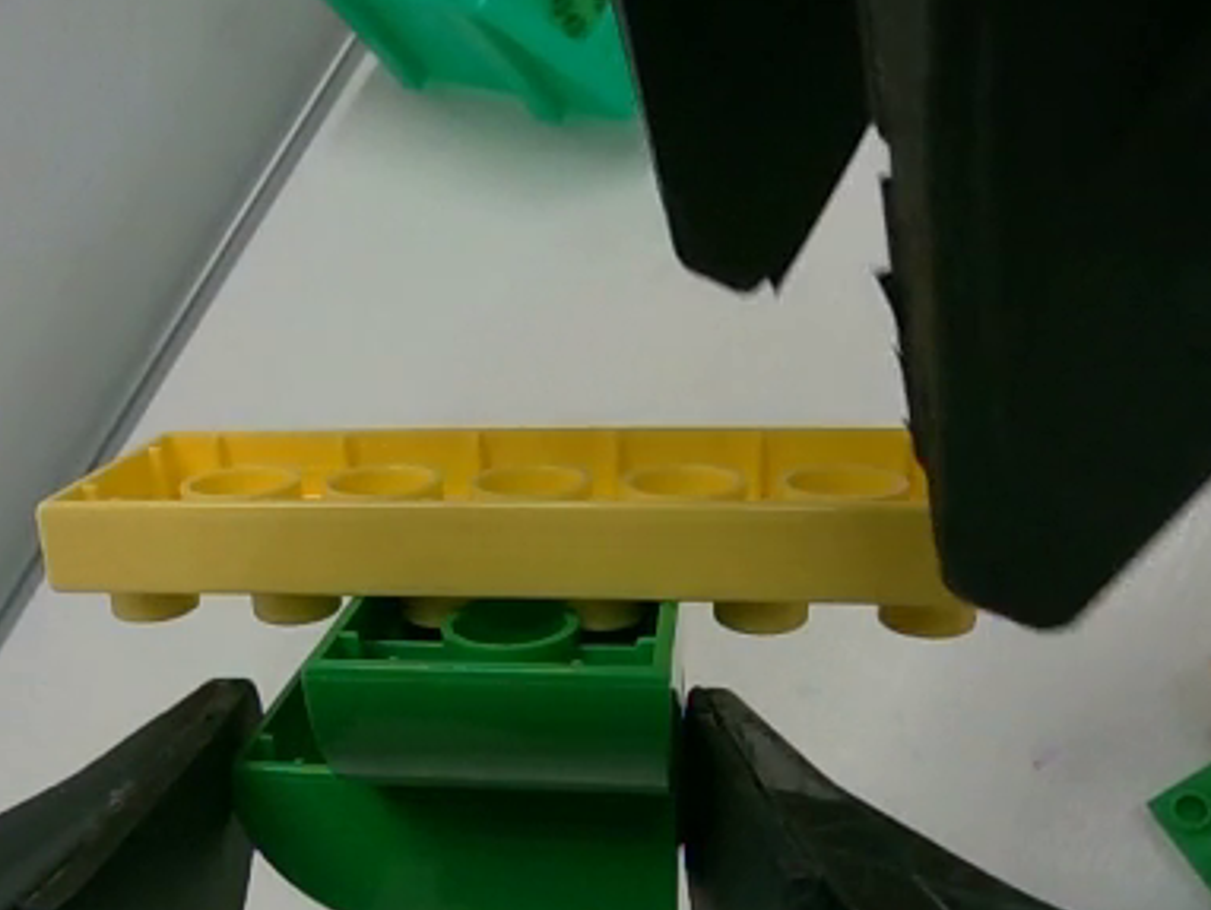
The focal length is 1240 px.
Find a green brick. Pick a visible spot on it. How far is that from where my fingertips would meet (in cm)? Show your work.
Where the fingertips would meet: pixel (463, 711), depth ≈ 14.9 cm
Green brick: pixel (486, 702), depth ≈ 11.1 cm
Ahead = object depth - fingertip depth = 11.1 - 14.9 = -3.8 cm
Right of the fingertips ≈ 0.4 cm
Down from the fingertips ≈ -0.5 cm
Total distance = √(ahead² + right² + down²) = √((-3.8)² + 0.4² + (-0.5)²) = 3.9 cm
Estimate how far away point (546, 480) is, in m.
0.134
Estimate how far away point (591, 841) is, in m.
0.125
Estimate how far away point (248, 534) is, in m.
0.119
